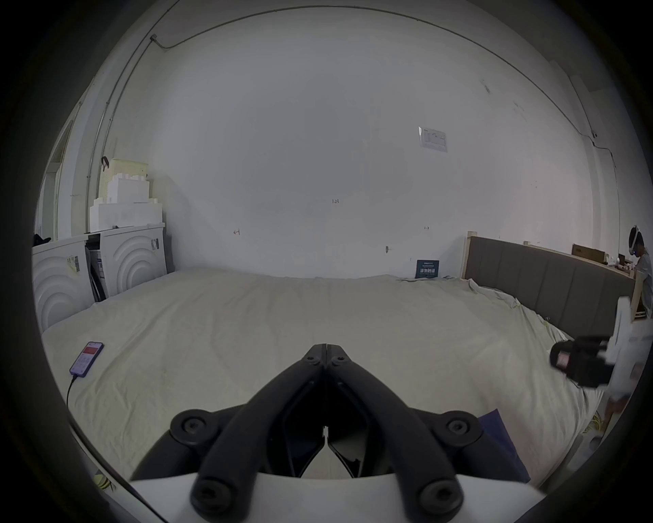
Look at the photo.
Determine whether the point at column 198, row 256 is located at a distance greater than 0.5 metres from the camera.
yes
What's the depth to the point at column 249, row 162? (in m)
1.088 metres
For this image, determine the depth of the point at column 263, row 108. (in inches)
39.3 inches
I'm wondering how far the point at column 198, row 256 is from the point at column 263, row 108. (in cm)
115.3 centimetres
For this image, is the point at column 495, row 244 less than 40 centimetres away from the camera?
no
